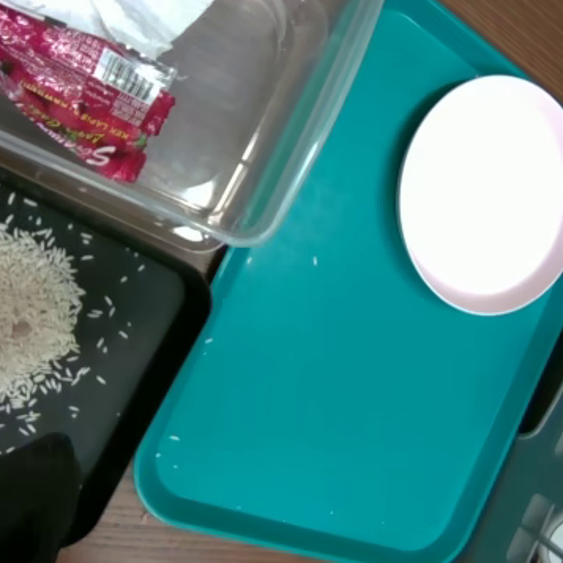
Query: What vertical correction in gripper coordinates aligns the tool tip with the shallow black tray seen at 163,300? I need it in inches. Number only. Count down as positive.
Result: 3.5
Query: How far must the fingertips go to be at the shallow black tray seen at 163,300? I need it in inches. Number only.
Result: 10.5
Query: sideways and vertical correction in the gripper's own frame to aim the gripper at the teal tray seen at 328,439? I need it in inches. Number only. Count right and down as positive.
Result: (0.1, 8.5)
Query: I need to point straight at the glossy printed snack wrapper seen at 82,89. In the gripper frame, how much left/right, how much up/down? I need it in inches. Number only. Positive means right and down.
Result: (-5.1, -1.8)
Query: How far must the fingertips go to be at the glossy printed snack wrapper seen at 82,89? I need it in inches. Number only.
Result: 10.0
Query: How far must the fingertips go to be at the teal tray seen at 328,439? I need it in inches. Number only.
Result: 12.5
